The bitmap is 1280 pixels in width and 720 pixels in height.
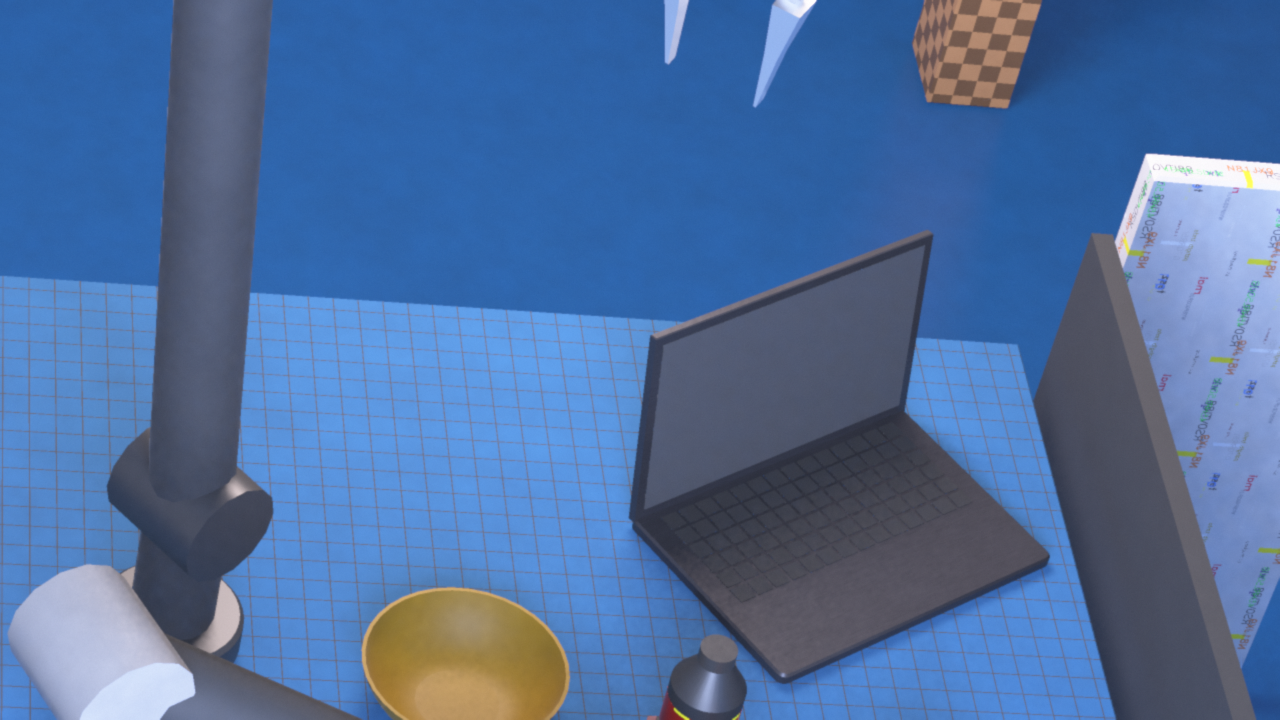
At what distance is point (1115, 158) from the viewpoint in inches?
213.11

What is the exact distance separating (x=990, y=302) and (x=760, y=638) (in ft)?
6.009

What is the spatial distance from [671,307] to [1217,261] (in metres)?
0.999

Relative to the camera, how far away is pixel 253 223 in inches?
115.35

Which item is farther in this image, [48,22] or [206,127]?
[48,22]

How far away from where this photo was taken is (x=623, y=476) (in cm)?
349.8

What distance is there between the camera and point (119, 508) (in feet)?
10.344

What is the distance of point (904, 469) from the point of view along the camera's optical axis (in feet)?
11.660

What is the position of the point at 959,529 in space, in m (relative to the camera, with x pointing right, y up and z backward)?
(0.275, -0.146, -3.512)

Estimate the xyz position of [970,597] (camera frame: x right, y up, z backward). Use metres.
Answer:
(0.280, -0.201, -3.460)

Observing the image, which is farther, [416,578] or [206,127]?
[416,578]

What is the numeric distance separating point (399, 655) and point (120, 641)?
24.28 inches

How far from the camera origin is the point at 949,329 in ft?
16.693

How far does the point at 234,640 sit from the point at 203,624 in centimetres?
2.9

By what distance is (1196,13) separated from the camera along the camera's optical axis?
5695 mm

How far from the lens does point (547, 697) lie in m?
3.253

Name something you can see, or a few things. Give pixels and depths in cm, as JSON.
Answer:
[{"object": "laptop", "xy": [813, 469], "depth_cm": 353.1}]

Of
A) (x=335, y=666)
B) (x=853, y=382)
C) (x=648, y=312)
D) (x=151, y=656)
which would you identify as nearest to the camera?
(x=151, y=656)
